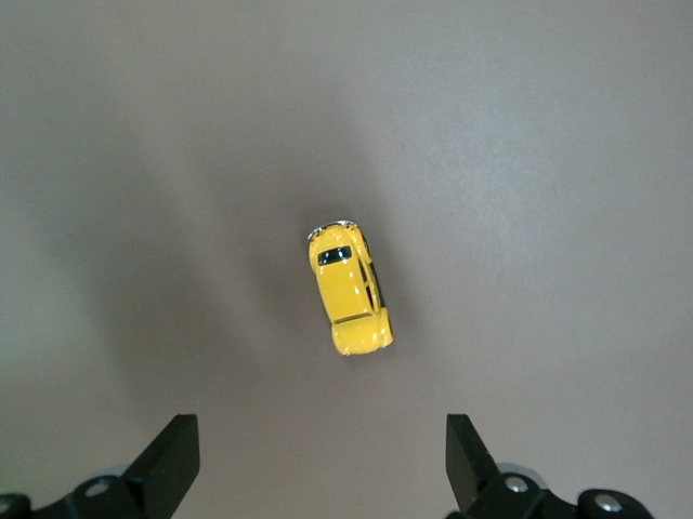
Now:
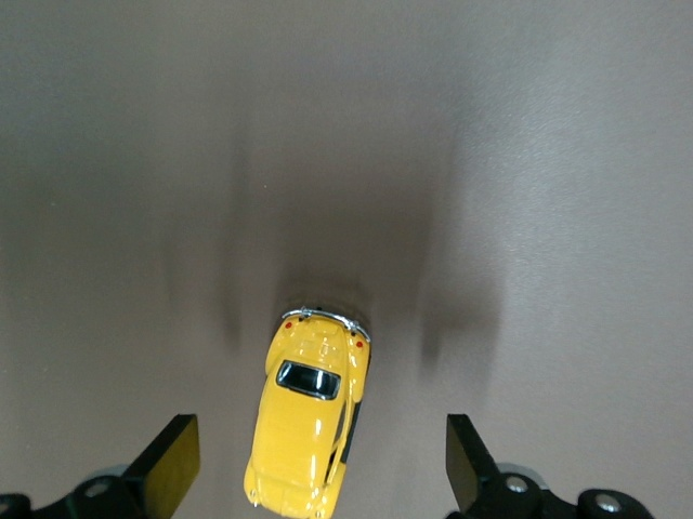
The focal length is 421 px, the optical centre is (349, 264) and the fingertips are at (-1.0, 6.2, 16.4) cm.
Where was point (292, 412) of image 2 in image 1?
[335, 274]
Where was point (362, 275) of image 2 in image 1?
[336, 196]
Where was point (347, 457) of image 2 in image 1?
[384, 302]
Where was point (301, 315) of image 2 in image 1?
[316, 232]
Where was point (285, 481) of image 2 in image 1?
[351, 316]
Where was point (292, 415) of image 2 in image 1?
[335, 276]
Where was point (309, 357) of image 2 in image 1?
[329, 245]
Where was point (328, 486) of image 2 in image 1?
[378, 314]
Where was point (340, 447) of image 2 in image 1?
[371, 286]
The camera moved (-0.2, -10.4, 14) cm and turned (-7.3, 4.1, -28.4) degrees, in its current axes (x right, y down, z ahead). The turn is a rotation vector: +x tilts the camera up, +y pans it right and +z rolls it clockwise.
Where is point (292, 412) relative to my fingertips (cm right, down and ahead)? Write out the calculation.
Match in image 1: (335, 274)
Lens distortion: small
Corrected for the turn = (335, 274) rotated by (7.3, -4.1, 28.4) degrees = (316, 207)
Parallax in y = 207 - 412 = -205 px
Pixels from centre = 207 - 264 = -57 px
Depth = (focal length * move down - pixels from centre * move ahead) / parallax = (421 * (-10.4) - (-57) * 14) / (-205) = (-4378.4 - (-798)) / (-205) = -3580.4 / (-205) = 17.5 cm
Right of the camera = (x - centre x) * depth / focal length = (292 - 349) * 17.5 / 421 = -2.4 cm
Down from the camera = (y - centre y) * depth / focal length = (412 - 264) * 17.5 / 421 = 6.2 cm
From the fingertips = (right, down, depth) - fingertips = (-2.4, 6.2, 17.5) - (-1.0, 6.2, 16.4) = (-1.4, 0.0, 1.1) cm
Would the fingertips close on that exact spot? maybe
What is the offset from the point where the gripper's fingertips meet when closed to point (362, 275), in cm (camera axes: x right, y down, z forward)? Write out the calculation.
Match in image 1: (336, 196)
Lens distortion: small
Corrected for the turn = (336, 196) rotated by (7.3, -4.1, 28.4) degrees = (354, 136)
Parallax in y = 136 - 275 = -139 px
Pixels from centre = 136 - 264 = -128 px
Depth = (focal length * move down - pixels from centre * move ahead) / parallax = (421 * (-10.4) - (-128) * 14) / (-139) = (-4378.4 - (-1792)) / (-139) = -2586.4 / (-139) = 18.6 cm
Right of the camera = (x - centre x) * depth / focal length = (362 - 349) * 18.6 / 421 = 0.6 cm
Down from the camera = (y - centre y) * depth / focal length = (275 - 264) * 18.6 / 421 = 0.5 cm
From the fingertips = (right, down, depth) - fingertips = (0.6, 0.5, 18.6) - (-1.0, 6.2, 16.4) = (1.6, -5.7, 2.2) cm
Would the fingertips close on that exact spot? no
